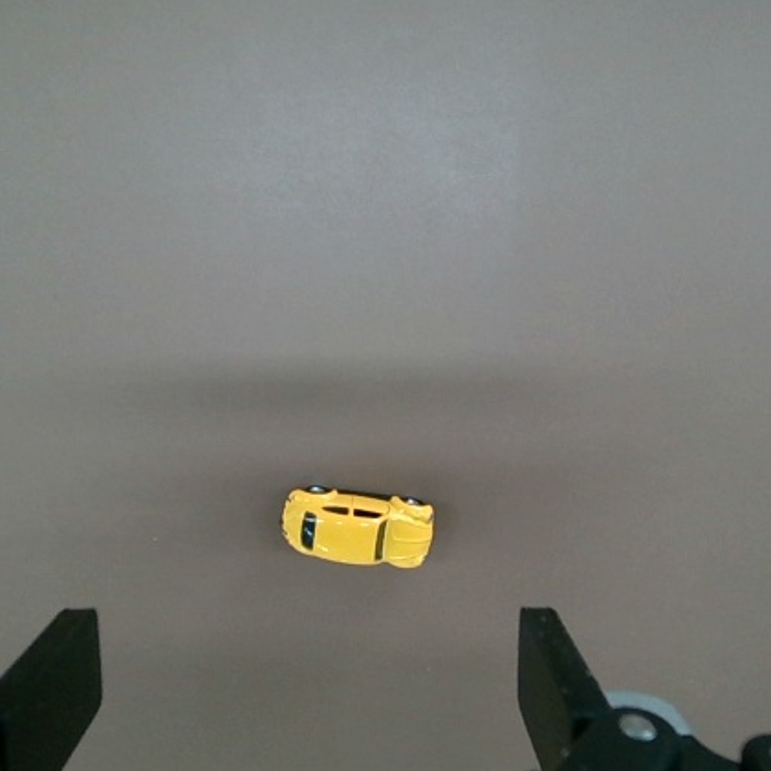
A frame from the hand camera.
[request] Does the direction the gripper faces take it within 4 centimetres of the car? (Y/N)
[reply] N
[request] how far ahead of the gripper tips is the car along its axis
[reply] Still 30.8 centimetres.
